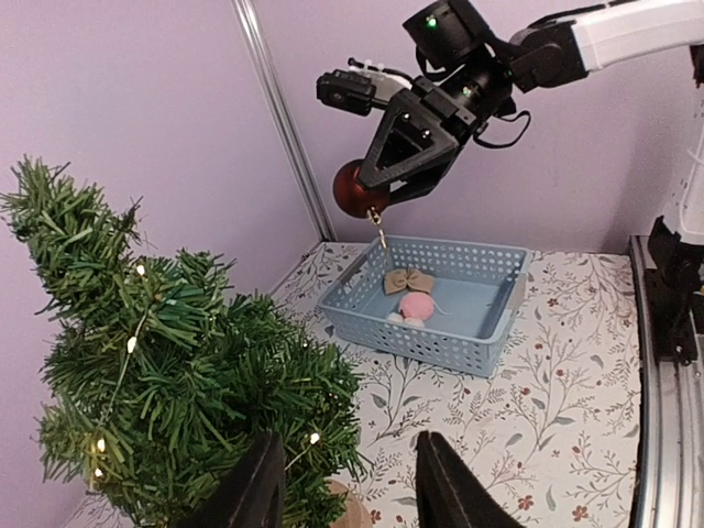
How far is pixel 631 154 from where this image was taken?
0.517 m

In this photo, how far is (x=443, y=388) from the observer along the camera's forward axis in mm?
483

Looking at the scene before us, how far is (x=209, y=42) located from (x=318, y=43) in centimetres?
22.9

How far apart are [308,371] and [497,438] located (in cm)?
31.7

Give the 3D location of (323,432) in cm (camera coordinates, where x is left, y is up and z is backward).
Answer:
(1.4, -10.1, -20.3)

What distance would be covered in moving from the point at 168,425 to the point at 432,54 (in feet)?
1.173

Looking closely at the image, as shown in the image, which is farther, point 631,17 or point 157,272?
point 631,17

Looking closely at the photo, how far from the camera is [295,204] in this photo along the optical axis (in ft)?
2.991

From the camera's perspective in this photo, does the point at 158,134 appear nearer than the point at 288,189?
Yes

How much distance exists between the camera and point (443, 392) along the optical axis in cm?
47.9

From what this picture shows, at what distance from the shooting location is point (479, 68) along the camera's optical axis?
0.314 meters

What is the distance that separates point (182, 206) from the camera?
0.647 m

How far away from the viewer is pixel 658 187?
0.518m

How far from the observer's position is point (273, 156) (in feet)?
2.756

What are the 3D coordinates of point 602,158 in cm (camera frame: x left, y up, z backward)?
(-45.7, 18.0, -55.5)

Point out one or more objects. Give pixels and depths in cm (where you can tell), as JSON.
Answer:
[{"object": "tan bow", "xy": [406, 282], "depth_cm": 68.5}, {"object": "small metal hook", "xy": [382, 235]}, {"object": "pink pompom", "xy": [417, 307], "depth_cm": 58.3}]

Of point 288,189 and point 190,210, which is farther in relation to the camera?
point 288,189

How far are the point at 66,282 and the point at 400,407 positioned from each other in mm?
440
